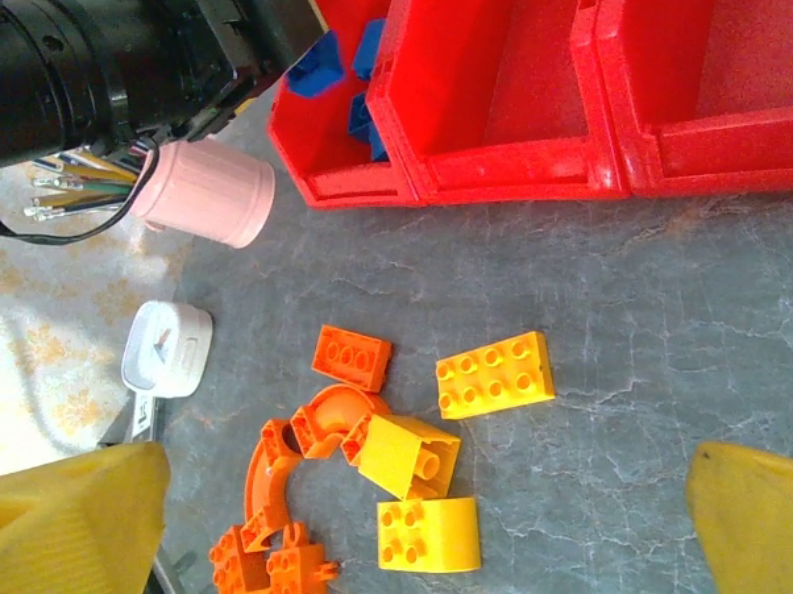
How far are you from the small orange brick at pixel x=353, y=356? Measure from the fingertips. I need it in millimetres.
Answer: 243 mm
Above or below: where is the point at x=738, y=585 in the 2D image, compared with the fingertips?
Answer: below
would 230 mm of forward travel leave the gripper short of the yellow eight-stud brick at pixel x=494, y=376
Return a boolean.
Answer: false
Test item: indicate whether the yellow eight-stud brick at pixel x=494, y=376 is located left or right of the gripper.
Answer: right
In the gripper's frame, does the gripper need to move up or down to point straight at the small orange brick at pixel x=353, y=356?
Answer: down
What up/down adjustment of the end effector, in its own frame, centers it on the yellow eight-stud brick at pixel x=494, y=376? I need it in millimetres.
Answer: down: 85 mm
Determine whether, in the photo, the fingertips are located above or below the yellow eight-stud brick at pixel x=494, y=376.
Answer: below
